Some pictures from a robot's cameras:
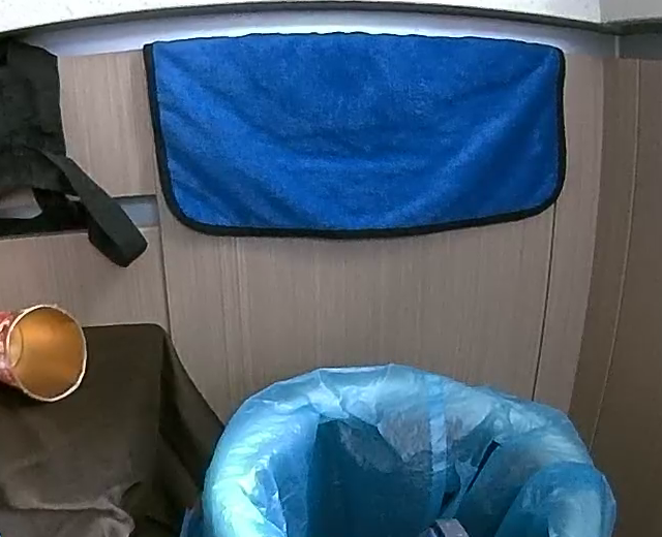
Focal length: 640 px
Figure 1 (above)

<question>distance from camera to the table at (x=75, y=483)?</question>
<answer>Around 0.326 m.</answer>
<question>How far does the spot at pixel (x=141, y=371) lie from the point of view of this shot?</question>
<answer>The camera is 0.473 m from the spot at pixel (x=141, y=371).</answer>
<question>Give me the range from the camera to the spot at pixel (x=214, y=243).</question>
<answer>Close to 0.546 m.</answer>
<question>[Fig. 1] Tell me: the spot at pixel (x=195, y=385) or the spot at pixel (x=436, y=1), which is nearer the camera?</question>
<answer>Looks like the spot at pixel (x=436, y=1).</answer>
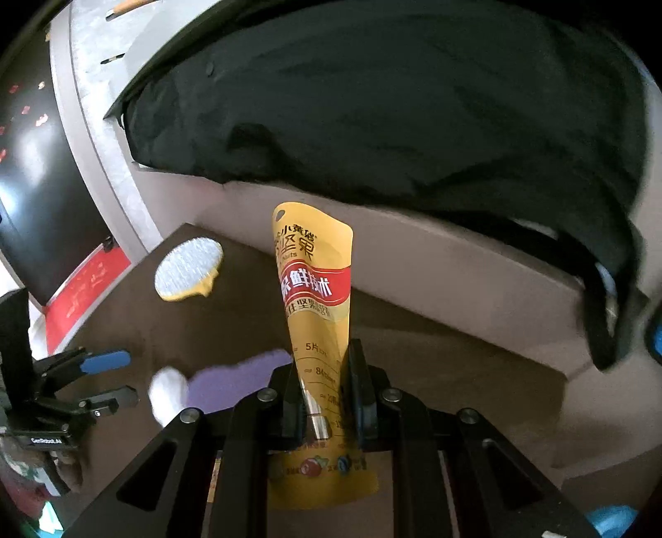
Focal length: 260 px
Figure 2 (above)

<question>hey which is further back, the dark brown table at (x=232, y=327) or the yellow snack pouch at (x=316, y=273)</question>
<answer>My answer is the dark brown table.</answer>
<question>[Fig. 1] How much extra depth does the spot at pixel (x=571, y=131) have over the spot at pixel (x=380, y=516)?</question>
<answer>Depth difference is 0.162 m.</answer>
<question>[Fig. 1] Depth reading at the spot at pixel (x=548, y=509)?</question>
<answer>Its depth is about 0.319 m.</answer>
